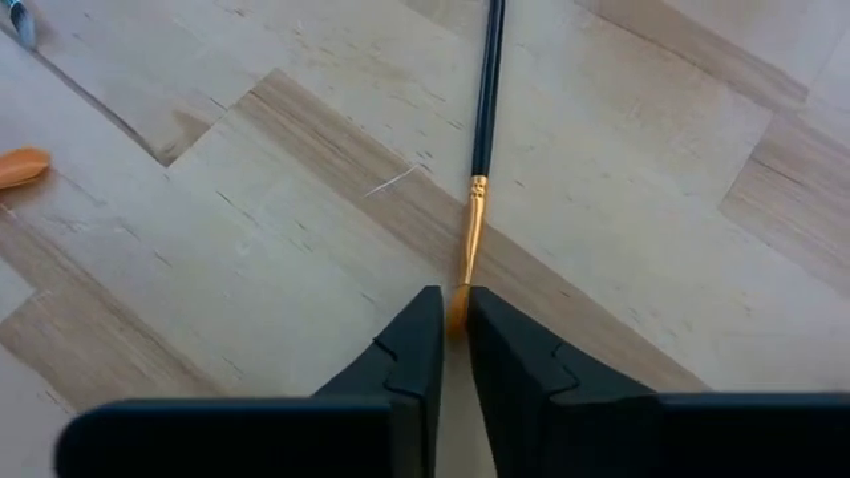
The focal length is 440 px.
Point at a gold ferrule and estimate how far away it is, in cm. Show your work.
Pixel: (476, 206)
Edges: (467, 284), (480, 175)
Size in pixels = √((480 − 467)² + (284 − 175)²) = 110 px
True size ≈ 3.1 cm
Distance = focal length × true size ÷ size in pixels = 440 × 3.1 ÷ 110 = 12.4 cm
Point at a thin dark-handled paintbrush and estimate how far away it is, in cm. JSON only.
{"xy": [485, 126], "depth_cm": 12.7}
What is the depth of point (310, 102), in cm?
12.7
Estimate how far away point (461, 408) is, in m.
0.11
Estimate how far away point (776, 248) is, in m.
0.12
